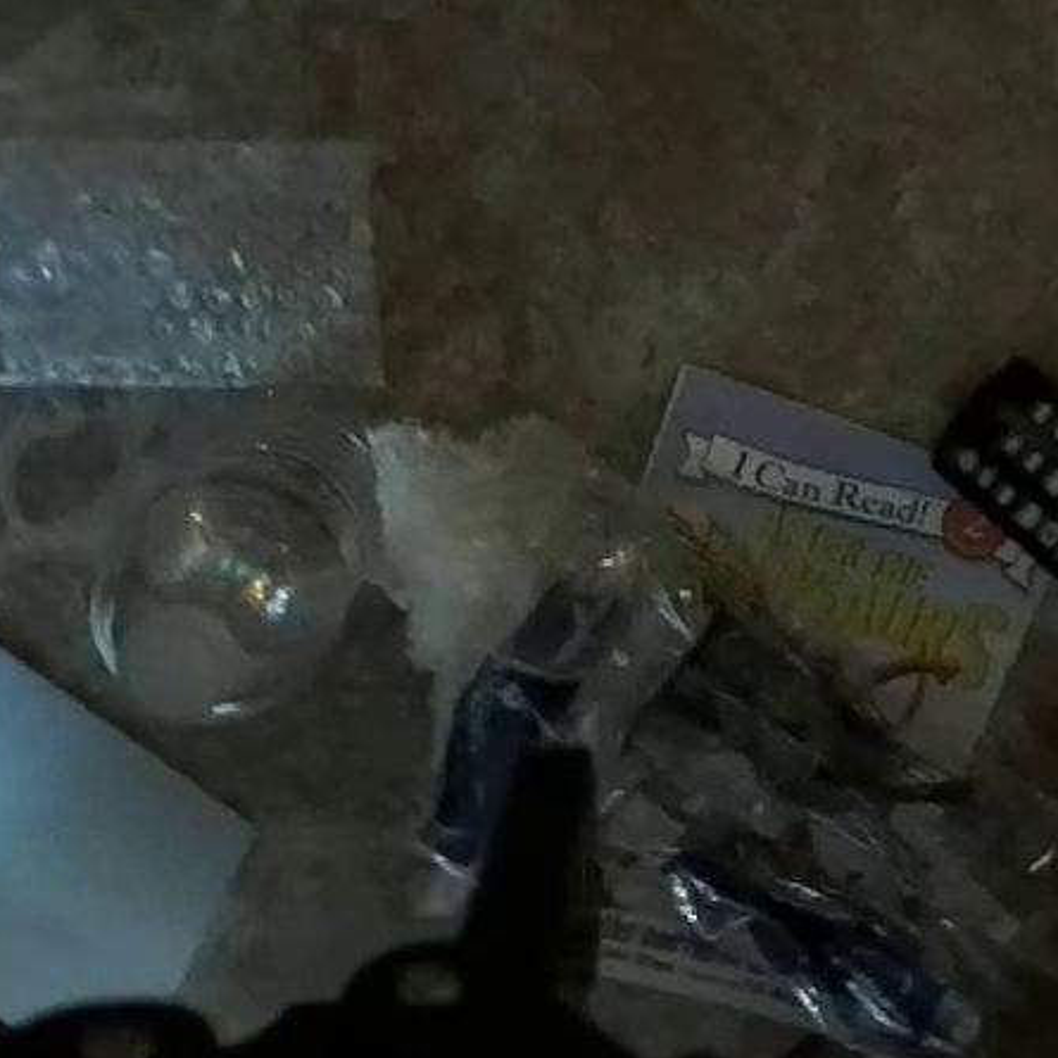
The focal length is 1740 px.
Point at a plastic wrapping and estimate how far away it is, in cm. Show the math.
Position in the image: (179, 250)
Edges: (172, 143), (172, 386)
Apparent span = 386 - 143 = 243 px
Real span ≈ 8.1 cm
Depth = focal length * real span / apparent span = 1740 * 8.1 / 243 = 58.0 cm
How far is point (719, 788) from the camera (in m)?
0.599
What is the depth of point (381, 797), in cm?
64.8
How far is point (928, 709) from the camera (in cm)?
64.7
